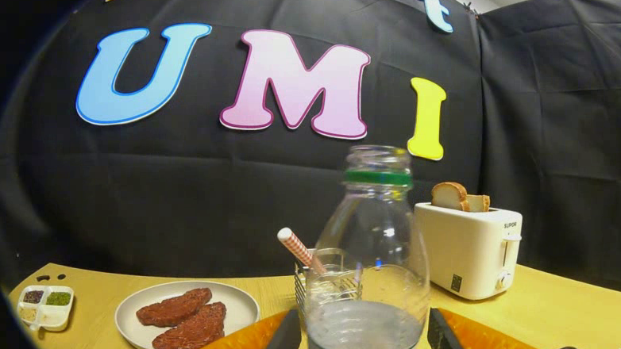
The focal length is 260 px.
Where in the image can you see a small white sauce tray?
(44, 306)

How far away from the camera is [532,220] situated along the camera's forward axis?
0.663m

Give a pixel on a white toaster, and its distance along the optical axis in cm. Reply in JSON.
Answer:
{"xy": [471, 249], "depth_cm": 31.6}

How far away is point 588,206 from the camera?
47.2cm

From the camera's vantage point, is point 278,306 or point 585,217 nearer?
point 278,306

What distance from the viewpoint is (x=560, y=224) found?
56.0 centimetres

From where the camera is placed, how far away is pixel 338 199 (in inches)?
23.02

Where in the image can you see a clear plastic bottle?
(365,293)

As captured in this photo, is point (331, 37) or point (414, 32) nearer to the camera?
point (331, 37)

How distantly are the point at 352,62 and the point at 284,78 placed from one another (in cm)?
20.1

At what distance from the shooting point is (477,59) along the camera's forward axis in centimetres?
89.4

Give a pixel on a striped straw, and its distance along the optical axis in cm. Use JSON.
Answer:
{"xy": [298, 247], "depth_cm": 24.1}

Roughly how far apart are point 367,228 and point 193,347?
0.820 ft

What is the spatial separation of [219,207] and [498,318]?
0.530 m

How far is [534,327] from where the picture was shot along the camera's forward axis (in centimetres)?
18.9

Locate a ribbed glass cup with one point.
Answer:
[322, 278]

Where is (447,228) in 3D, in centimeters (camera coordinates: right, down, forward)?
(22.0, 9.9, 37.0)

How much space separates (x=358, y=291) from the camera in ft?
0.318

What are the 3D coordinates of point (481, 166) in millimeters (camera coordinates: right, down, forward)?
(653, -57, 853)

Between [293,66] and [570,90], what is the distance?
0.978 meters

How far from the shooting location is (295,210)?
54.5cm

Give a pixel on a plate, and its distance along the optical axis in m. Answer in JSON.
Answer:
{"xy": [235, 308], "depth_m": 0.320}

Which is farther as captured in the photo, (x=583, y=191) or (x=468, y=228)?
(x=583, y=191)
